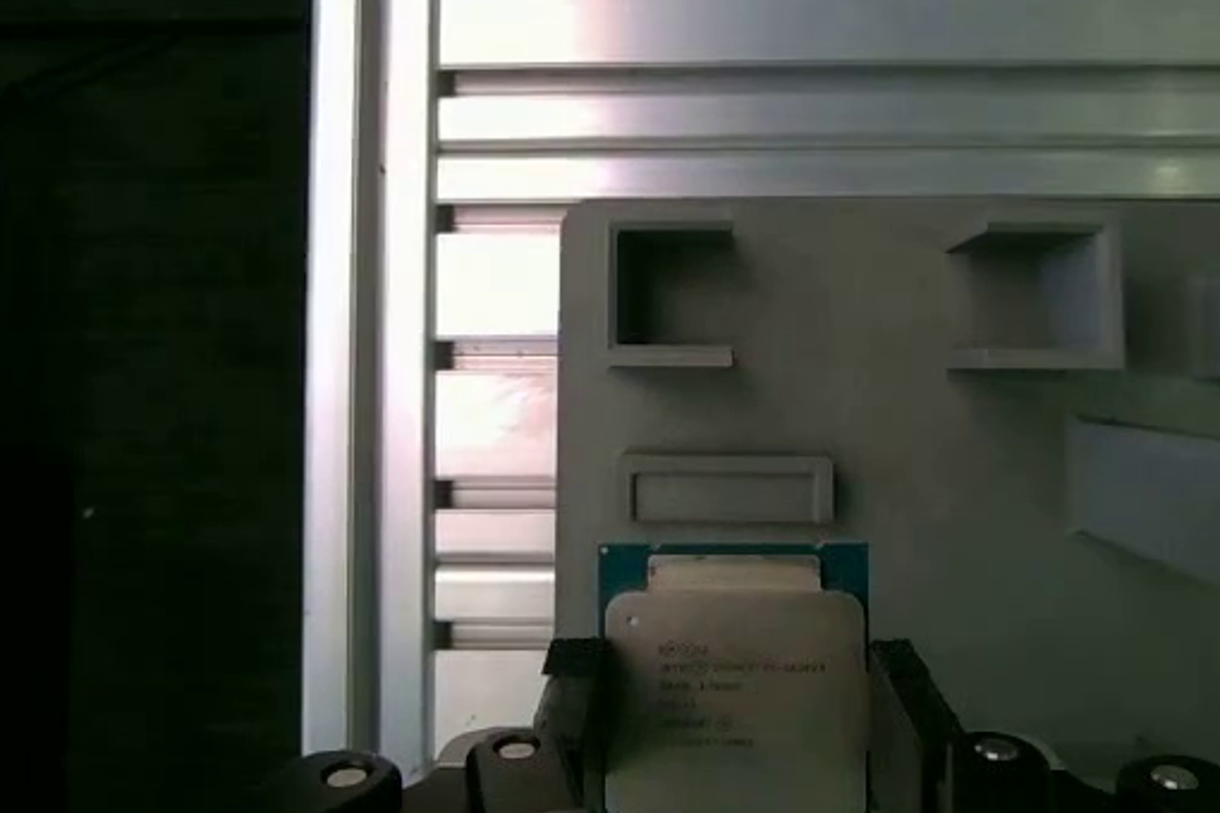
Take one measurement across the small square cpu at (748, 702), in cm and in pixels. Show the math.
Physical size: about 4.0 cm
Opposite edges: (614, 704), (863, 701)
Apparent size = sqrt((863 - 614)^2 + (704 - 701)^2) = 249 px
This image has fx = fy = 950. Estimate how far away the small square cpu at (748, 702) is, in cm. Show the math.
Distance from the camera = focal length * physical size / apparent size = 950 * 4.0 / 249 = 15.3 cm
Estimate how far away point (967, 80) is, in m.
0.277
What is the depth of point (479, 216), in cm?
27.9
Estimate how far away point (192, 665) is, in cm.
108.6
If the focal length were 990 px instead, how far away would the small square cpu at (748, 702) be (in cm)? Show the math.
Distance from the camera = focal length * physical size / apparent size = 990 * 4.0 / 249 = 15.9 cm
